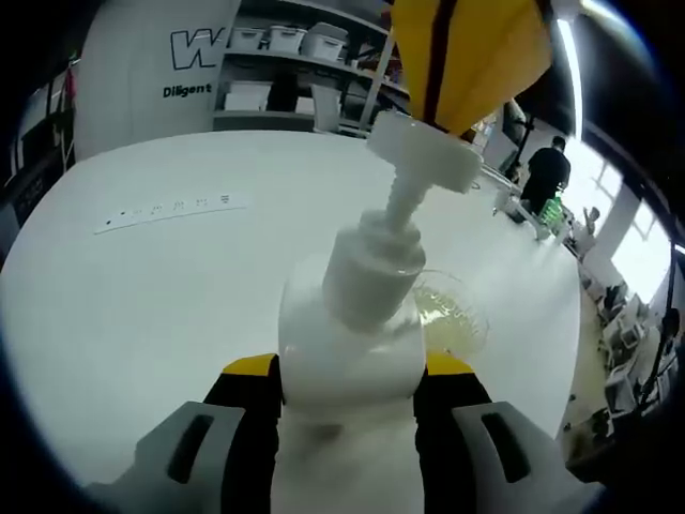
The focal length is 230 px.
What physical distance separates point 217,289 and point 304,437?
16.8cm

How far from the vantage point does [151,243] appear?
22.3 cm

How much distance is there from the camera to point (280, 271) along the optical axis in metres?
0.258

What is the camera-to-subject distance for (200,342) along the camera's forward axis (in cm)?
16.5

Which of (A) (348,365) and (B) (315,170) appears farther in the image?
(B) (315,170)

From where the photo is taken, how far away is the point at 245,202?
0.347 metres

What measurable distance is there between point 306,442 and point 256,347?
3.72 inches

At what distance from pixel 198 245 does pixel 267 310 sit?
134mm

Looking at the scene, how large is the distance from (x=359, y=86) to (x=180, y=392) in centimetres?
325.6

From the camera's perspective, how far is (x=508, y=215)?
801 millimetres

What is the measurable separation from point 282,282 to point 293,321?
0.175 meters

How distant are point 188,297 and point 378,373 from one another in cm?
21.2

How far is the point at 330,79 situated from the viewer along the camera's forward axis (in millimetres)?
2181

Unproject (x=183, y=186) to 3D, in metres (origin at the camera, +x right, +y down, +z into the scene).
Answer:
(-0.315, -0.135, 0.340)

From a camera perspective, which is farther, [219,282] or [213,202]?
[213,202]

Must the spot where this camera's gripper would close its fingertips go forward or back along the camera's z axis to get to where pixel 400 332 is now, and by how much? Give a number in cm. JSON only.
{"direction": "back", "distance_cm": 4.1}

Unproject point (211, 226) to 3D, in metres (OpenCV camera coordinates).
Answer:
(-0.194, -0.044, 0.282)

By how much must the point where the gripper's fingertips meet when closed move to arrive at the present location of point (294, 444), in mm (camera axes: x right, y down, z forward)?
(-37, 91, 0)

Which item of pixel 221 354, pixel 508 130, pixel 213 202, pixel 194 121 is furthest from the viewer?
pixel 194 121

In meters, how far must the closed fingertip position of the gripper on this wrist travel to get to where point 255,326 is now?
0.112

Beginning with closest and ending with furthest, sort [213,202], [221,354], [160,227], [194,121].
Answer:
[221,354], [160,227], [213,202], [194,121]

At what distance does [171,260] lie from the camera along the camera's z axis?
21.7cm

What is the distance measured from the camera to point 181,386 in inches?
5.04

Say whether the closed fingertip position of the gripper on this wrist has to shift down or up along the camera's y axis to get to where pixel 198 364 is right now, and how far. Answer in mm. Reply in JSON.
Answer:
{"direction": "down", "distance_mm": 42}

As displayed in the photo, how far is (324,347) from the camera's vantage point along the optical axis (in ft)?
0.249

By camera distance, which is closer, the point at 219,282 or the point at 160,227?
the point at 219,282

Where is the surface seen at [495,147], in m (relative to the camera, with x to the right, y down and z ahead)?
(3.004, -2.228, 3.502)
